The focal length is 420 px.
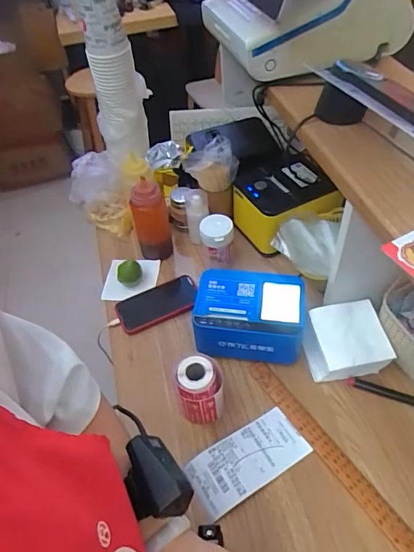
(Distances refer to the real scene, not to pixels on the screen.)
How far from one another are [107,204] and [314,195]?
49.3cm

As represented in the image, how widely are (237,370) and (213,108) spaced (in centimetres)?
86.1

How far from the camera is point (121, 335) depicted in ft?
2.487

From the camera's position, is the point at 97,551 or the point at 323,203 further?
the point at 323,203

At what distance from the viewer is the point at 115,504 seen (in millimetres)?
300

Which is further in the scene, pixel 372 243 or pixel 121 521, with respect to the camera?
pixel 372 243

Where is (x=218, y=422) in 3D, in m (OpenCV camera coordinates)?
(0.018, 0.219, 0.626)

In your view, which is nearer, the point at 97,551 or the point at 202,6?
the point at 97,551

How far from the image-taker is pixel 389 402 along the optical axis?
63.9 cm

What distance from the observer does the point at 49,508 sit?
24.7 centimetres

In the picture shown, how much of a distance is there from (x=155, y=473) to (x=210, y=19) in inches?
35.56

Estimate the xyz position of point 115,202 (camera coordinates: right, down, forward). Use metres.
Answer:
(-0.222, -0.179, 1.016)

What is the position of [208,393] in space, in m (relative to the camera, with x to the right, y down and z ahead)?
(0.003, 0.163, 0.579)

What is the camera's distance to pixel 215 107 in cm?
123.8

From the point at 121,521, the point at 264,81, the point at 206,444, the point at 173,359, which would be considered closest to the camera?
the point at 121,521

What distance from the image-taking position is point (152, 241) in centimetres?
101.0

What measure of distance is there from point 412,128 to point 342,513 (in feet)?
1.590

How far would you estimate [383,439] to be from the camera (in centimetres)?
58.7

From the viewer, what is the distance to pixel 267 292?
66.3 centimetres

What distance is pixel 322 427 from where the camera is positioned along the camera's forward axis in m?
0.627

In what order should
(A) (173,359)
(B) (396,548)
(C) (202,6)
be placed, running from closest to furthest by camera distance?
(B) (396,548) < (A) (173,359) < (C) (202,6)

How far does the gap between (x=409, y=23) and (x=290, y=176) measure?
1.129 feet

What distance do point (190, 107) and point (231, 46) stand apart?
0.495 meters
